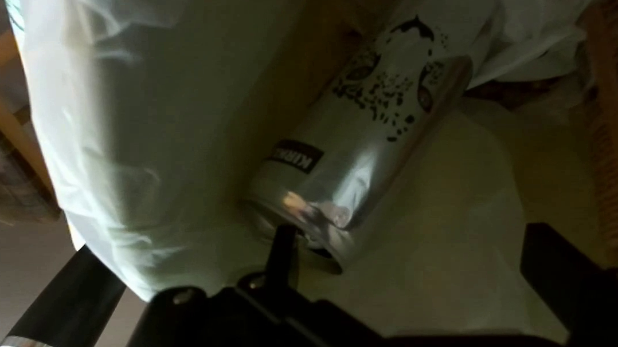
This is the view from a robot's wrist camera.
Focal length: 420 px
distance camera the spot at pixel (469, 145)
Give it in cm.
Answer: 21.1 cm
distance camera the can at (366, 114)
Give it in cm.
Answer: 16.8 cm
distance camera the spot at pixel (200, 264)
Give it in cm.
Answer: 14.5 cm
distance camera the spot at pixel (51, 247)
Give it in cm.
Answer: 141.5 cm
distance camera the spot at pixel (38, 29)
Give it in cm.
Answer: 10.5 cm
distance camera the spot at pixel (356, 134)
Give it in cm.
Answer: 16.5 cm
